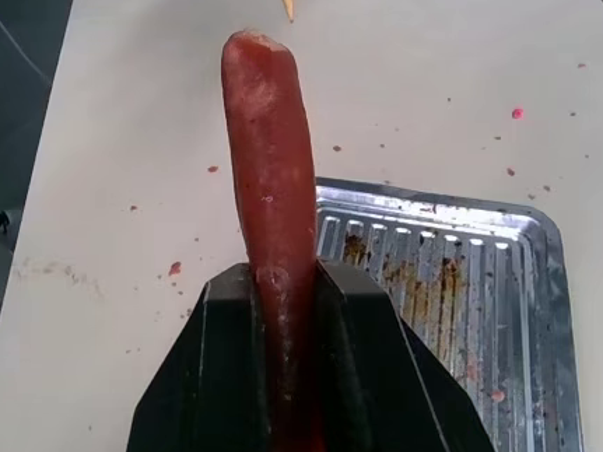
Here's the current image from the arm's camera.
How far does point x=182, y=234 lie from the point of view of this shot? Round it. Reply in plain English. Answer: 29 cm.
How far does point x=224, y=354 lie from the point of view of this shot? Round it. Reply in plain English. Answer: 7 cm.
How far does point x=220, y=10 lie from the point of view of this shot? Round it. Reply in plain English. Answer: 40 cm.
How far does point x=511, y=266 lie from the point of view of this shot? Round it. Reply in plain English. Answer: 27 cm.
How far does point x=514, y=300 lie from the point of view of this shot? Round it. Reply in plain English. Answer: 26 cm.
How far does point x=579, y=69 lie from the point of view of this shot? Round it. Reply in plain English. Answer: 36 cm.
